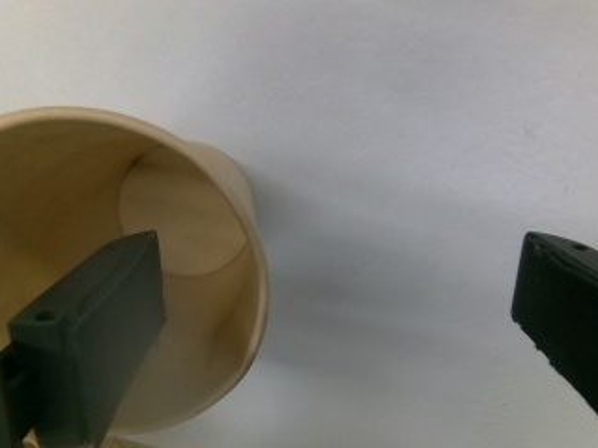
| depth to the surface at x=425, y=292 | 17 centimetres. |
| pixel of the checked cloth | No checked cloth in view. |
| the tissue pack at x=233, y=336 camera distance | Not in view. |
